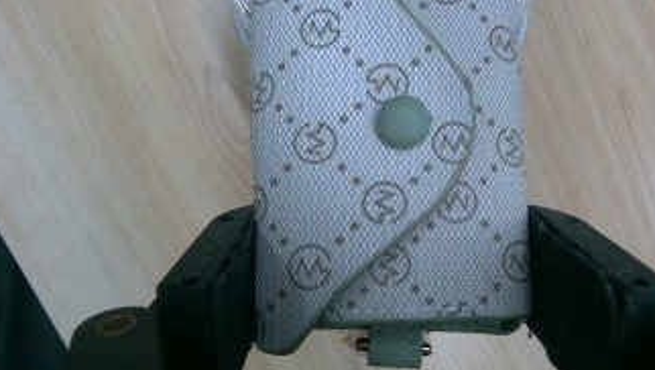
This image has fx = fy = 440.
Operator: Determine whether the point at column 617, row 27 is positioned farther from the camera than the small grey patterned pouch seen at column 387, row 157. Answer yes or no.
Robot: yes
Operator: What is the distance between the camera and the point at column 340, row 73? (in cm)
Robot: 8.6 centimeters
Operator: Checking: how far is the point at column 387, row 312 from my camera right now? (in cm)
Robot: 7.9 centimeters
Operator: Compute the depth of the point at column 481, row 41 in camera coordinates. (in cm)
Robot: 8.9 centimeters
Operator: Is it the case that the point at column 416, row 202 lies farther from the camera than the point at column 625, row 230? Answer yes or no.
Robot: no
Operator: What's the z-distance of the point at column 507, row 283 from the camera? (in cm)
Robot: 8.0 centimeters
